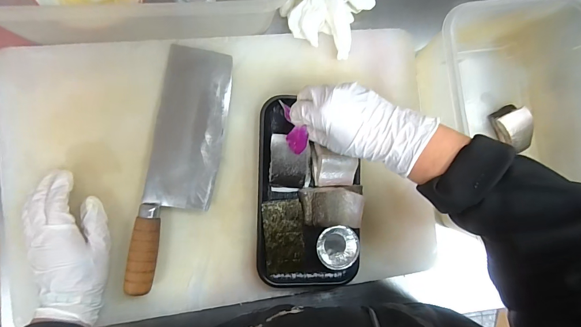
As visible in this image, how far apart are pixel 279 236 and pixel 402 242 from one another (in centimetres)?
17.6

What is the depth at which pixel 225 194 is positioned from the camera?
0.427 metres

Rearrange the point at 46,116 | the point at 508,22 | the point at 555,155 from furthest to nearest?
the point at 555,155 → the point at 508,22 → the point at 46,116

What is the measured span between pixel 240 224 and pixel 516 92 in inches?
18.40

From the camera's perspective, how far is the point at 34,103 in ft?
1.307

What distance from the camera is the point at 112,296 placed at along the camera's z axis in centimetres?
39.8

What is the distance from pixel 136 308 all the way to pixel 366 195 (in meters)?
0.328

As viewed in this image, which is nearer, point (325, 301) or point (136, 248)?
point (136, 248)

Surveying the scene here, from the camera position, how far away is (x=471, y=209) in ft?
0.979

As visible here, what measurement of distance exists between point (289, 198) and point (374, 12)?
0.318 metres

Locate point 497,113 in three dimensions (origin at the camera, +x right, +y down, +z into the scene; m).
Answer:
(0.314, -0.076, 0.494)

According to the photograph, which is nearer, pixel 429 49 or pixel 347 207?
pixel 347 207

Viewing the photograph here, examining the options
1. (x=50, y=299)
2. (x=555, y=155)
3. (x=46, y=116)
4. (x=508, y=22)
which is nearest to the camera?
(x=50, y=299)

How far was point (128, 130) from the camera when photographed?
41.0 cm

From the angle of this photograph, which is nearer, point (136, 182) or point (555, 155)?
point (136, 182)

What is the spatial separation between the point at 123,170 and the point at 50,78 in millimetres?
143

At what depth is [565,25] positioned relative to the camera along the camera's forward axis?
0.451 metres

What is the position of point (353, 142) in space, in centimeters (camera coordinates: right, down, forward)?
(6.3, -2.1, 32.9)

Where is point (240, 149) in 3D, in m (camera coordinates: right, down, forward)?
(-0.066, -0.018, 0.427)

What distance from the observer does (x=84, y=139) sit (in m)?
0.404

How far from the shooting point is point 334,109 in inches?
12.84

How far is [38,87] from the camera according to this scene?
40.0 cm

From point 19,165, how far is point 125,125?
0.128 metres
